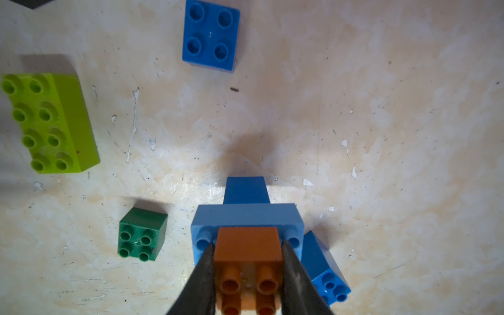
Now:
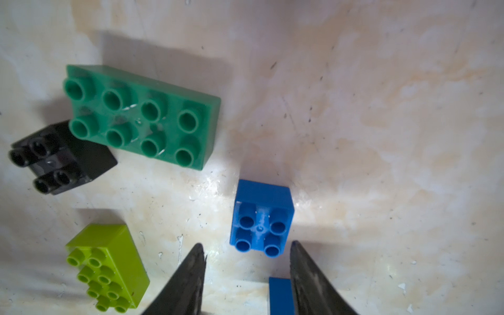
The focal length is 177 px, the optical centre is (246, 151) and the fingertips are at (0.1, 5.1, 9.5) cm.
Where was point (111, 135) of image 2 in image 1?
out of view
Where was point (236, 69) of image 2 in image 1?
out of view
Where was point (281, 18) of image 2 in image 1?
out of view
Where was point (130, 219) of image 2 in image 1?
[82, 68]
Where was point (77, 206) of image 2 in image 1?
[22, 52]
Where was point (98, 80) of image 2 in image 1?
out of view
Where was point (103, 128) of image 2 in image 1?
out of view
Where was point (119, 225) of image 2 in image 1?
[68, 75]
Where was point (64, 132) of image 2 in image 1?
out of view
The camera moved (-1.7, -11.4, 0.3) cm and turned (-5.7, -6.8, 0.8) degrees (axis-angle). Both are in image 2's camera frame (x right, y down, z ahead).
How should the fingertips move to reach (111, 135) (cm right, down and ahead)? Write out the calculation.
Same point in image 1: out of view, so can't triangulate
Depth: about 8.1 cm
Right of the camera = (x - centre x) * depth / focal length = (111 - 246) * 8.1 / 177 = -6.2 cm
Down from the camera = (y - centre y) * depth / focal length = (135 - 151) * 8.1 / 177 = -0.7 cm
Offset = (right, down, depth) - fingertips = (-6.2, -0.7, 8.1) - (0.1, 5.1, 9.5) = (-6.3, -5.8, -1.4) cm
Between the fingers? no
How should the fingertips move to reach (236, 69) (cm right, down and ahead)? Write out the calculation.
Same point in image 1: out of view, so can't triangulate
Depth: about 8.7 cm
Right of the camera: about -0.5 cm
Down from the camera: about -3.8 cm
Offset = (right, down, depth) - fingertips = (-0.5, -3.8, 8.7) - (0.1, 5.1, 9.5) = (-0.6, -8.9, -0.8) cm
Between the fingers? no
